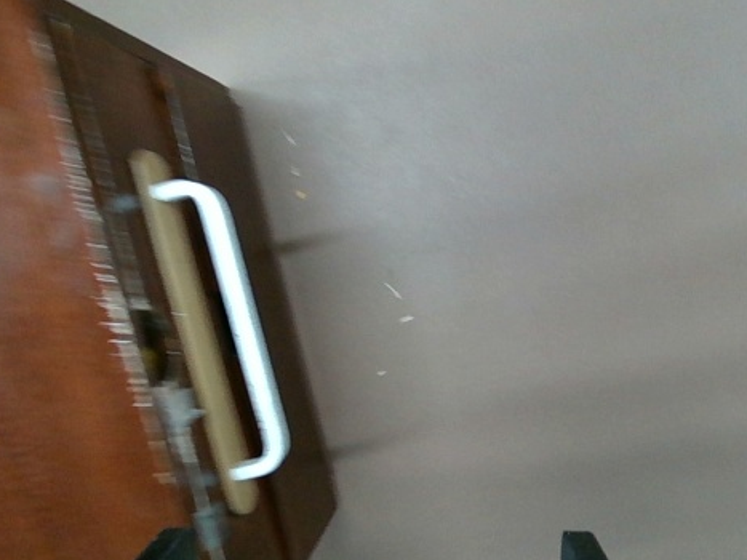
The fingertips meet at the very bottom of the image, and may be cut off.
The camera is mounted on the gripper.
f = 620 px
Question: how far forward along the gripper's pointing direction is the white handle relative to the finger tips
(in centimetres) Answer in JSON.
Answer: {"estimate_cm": 16.9}

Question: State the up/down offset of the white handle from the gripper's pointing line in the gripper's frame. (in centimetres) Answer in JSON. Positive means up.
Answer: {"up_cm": 9.5}

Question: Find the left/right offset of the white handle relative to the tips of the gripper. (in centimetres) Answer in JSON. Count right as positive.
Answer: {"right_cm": -9.6}

